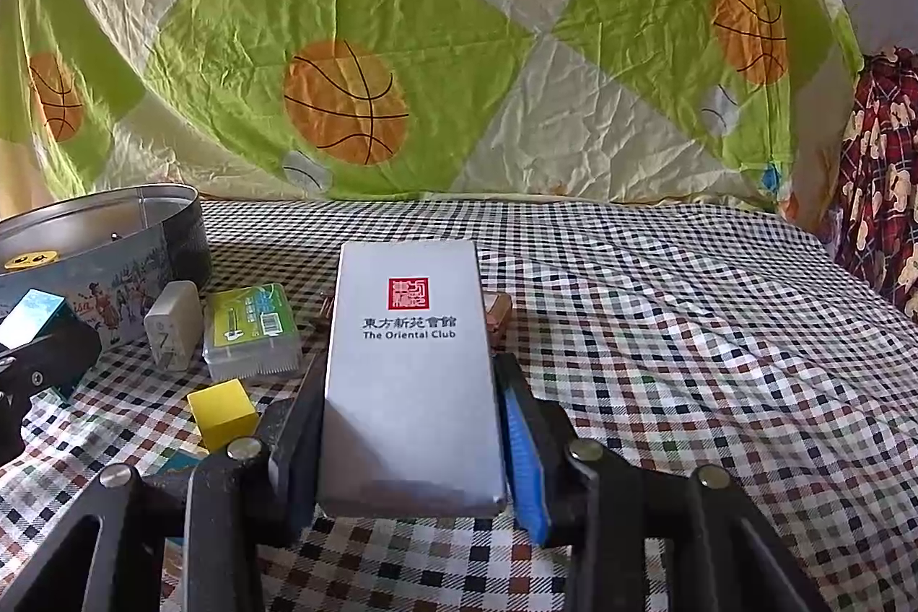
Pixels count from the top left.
Planning a pinch grasp on the white carton at (412,444): how wide is it? Measure in cm. That'd be about 3.9cm.
How far does the yellow brick lie from the point of view of this shot? Measure in cm. 15.3cm from the camera.
